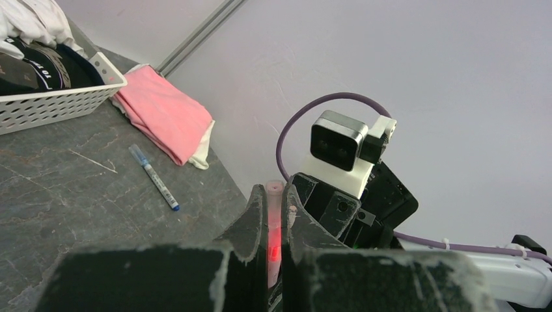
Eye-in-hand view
[INFO] depth gap the spot at [383, 102] vs the spot at [14, 129]: 14.4 inches
[INFO] depth gap the spot at [348, 91] vs the spot at [33, 240]: 17.0 inches
[INFO] depth gap the spot at [211, 91] vs the spot at [24, 167]: 19.5 inches
[INFO] the spot at [24, 167] distance from the spot at [348, 91]: 24.8 inches
[INFO] camera range to the spot at [298, 91]: 29.1 inches
